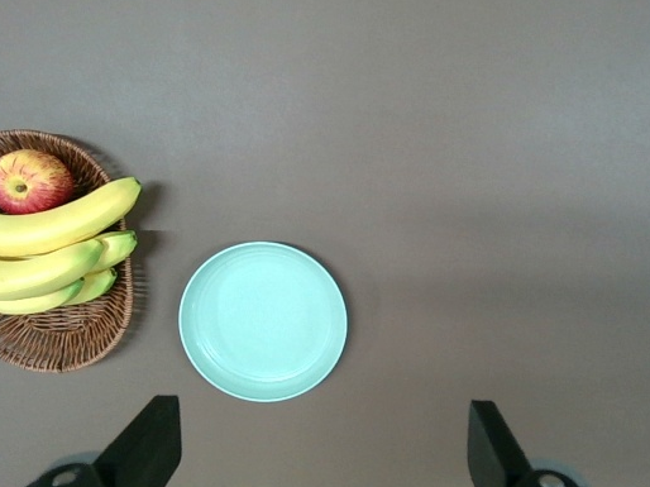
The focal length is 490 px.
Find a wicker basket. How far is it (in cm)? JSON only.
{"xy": [48, 335], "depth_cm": 59.2}
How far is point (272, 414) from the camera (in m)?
0.629
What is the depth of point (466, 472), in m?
0.650
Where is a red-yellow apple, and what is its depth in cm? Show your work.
Position in the image: (25, 180)
Opposite edges: (19, 149), (40, 212)
Size in pixels = √((40 − 19)² + (212 − 149)²) = 66 px
Real size ≈ 6.7 cm
Distance from the camera = focal length × real size / size in pixels = 490 × 6.7 / 66 = 49.7 cm
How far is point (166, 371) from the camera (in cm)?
61.5
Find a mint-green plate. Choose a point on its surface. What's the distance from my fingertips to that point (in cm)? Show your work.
Where the fingertips would meet: at (326, 427), depth ≈ 16.4 cm
Mint-green plate: at (264, 320), depth ≈ 60.0 cm
Forward = object depth − fingertip depth = 60.0 − 16.4 = 43.6 cm
Right of the fingertips ≈ -10.2 cm
Down from the fingertips ≈ 3.4 cm
Total distance = √(forward² + right² + down²) = √(43.6² + (-10.2)² + 3.4²) = 44.9 cm
